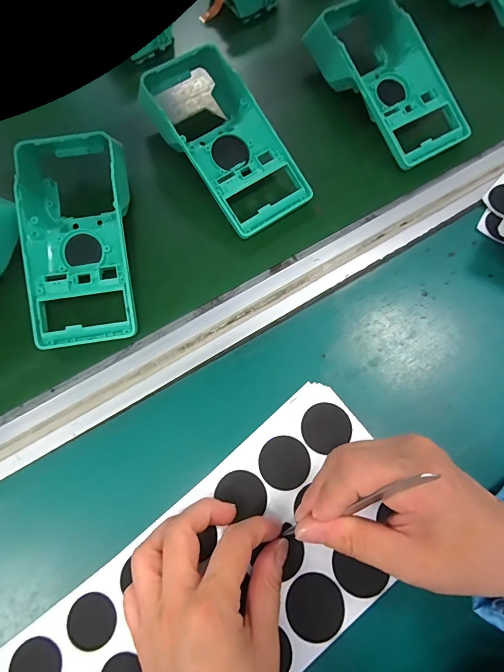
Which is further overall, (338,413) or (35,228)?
(35,228)

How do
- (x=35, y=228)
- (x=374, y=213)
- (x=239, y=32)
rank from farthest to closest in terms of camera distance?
(x=239, y=32)
(x=374, y=213)
(x=35, y=228)

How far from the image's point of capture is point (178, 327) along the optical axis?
303mm

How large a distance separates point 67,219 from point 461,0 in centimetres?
50.4

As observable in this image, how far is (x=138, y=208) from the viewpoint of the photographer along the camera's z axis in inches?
13.55

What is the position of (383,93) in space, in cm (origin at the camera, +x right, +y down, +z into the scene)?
(13.1, -24.3, 36.2)

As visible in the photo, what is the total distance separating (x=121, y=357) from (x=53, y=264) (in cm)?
9.9

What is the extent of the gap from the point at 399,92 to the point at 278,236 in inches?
7.96

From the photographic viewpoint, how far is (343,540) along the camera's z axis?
7.06 inches

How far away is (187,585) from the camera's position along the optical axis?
188 millimetres

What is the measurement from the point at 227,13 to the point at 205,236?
312mm

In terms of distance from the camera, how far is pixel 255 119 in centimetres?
33.3

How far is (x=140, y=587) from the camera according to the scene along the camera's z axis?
20.0 cm

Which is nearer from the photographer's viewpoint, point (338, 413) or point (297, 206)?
point (338, 413)

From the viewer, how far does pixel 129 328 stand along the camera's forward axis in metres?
0.290

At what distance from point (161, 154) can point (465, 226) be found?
291 mm

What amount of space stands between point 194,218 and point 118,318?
12.0 cm

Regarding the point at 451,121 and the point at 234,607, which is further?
the point at 451,121

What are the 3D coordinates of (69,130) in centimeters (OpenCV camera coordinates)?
(-20.2, -22.8, 39.7)

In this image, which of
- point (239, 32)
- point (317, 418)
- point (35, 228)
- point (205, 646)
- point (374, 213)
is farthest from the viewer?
point (239, 32)

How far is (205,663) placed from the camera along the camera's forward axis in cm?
16.2

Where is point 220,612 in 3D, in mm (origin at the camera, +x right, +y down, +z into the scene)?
(-15, 131, 172)

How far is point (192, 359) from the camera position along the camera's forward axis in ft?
0.934
